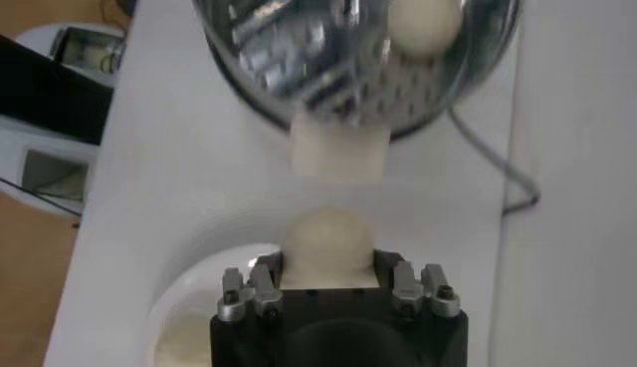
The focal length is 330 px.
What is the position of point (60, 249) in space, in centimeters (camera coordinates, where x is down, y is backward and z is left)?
(20.1, -108.7, 87.4)

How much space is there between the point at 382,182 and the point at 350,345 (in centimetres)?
37.4

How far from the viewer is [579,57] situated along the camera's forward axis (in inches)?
18.69

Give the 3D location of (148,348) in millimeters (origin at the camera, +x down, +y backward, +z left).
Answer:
(199, -407, 216)

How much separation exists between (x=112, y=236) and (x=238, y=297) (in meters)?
0.371

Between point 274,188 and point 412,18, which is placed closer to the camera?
point 412,18

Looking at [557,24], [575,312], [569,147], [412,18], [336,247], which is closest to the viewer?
[336,247]

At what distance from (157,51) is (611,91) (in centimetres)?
60.5

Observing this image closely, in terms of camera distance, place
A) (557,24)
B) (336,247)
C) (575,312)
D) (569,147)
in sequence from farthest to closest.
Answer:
(557,24)
(569,147)
(575,312)
(336,247)

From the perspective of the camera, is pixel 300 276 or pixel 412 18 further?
pixel 412 18

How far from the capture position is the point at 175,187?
0.452m

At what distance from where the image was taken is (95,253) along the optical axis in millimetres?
433

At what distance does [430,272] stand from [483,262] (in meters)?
0.359

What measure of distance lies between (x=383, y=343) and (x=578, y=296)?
354 millimetres

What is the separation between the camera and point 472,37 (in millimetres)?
323

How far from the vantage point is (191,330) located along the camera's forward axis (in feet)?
1.377

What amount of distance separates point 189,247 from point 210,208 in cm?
5.9

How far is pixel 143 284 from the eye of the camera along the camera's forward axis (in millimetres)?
434

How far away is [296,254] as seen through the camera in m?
0.225

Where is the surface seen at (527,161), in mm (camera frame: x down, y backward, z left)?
(-44, -502, -318)

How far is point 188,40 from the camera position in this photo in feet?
1.556

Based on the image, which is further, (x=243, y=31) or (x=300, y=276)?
(x=243, y=31)

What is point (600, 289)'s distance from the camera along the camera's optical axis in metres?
0.335
